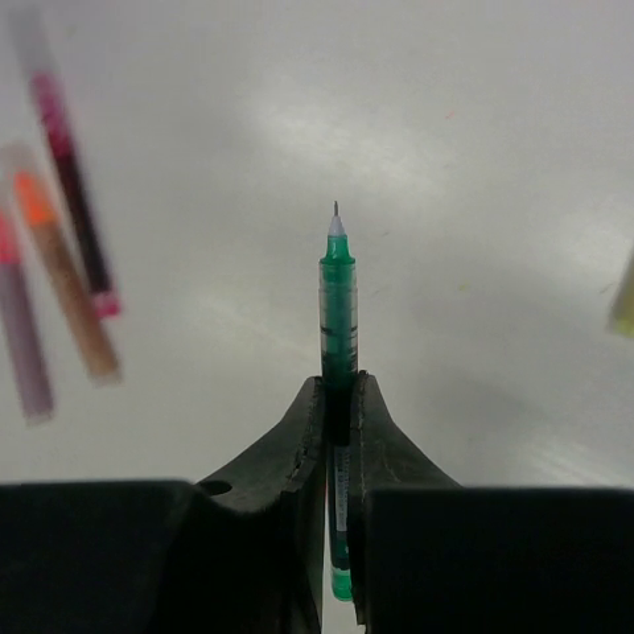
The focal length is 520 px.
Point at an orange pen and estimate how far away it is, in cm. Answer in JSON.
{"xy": [29, 185], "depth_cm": 24.0}
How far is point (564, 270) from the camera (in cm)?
19.8
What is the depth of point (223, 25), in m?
0.21
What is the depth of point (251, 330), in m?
0.23
